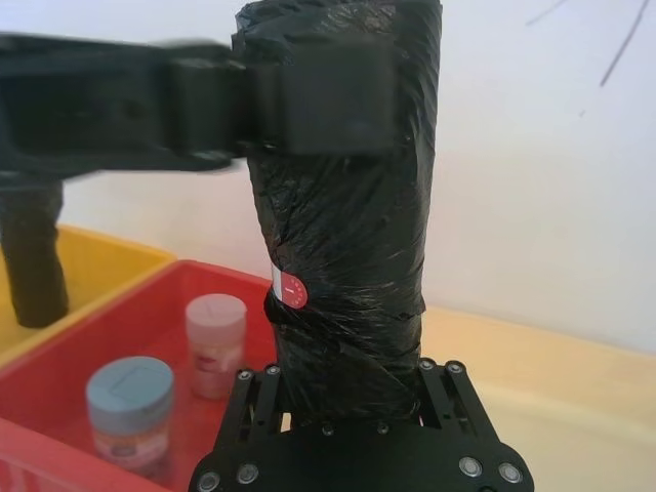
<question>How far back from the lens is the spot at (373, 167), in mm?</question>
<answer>90 millimetres</answer>
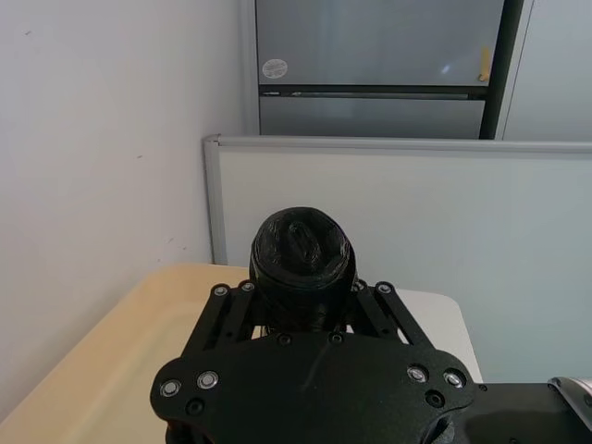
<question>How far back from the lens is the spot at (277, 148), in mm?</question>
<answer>734 millimetres</answer>
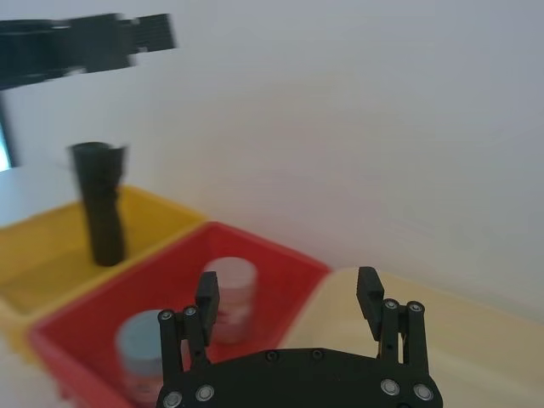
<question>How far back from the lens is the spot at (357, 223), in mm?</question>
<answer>394 millimetres</answer>
